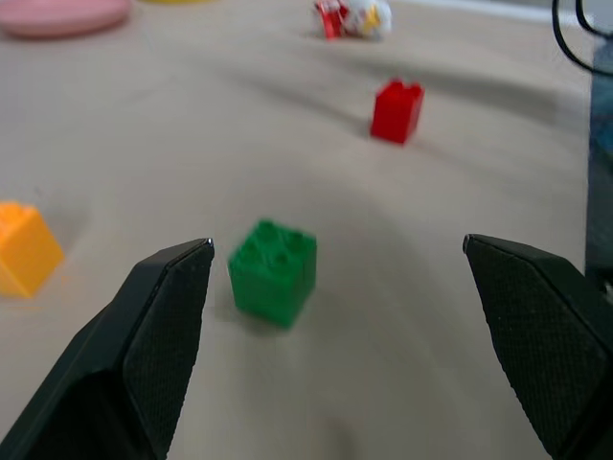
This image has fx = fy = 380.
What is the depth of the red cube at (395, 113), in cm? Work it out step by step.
Physical size ≈ 4.7 cm
Endpoints: (390, 140), (403, 81)
Size in pixels = sqrt((403 - 390)^2 + (140 - 81)^2) = 60 px
Depth = focal length * physical size / size in pixels = 380 * 4.7 / 60 = 29.8 cm
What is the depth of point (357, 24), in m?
0.494
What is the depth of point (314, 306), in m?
0.200
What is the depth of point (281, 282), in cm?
16.3
